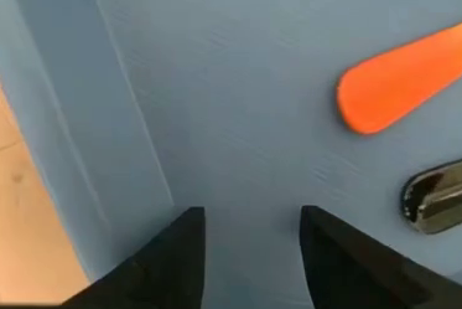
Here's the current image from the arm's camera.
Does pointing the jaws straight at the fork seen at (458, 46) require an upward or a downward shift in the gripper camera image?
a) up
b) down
a
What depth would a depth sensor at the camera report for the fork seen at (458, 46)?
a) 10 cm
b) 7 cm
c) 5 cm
a
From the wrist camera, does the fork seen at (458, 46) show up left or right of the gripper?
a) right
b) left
a
